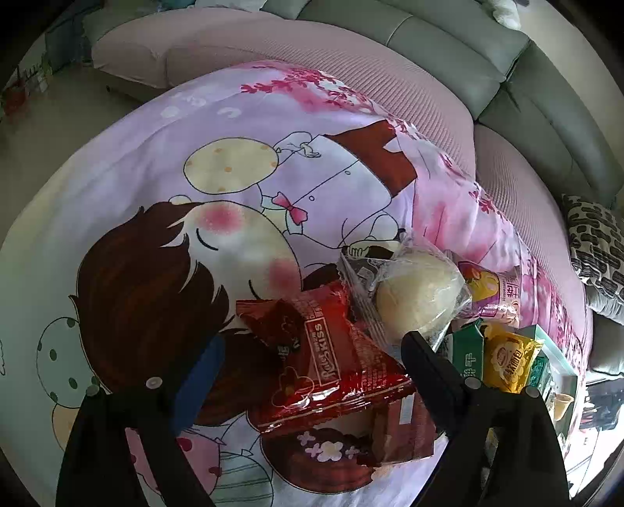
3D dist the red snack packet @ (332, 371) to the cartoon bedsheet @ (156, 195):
14.8 centimetres.
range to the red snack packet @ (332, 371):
9.0 centimetres.
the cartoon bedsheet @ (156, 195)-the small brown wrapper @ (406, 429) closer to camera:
The small brown wrapper.
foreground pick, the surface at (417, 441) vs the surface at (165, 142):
The surface at (417, 441).
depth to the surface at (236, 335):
12.3 centimetres.
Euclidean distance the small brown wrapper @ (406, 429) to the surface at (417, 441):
1.5 centimetres.
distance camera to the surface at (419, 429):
11.0 centimetres.
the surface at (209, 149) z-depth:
15.2 centimetres.
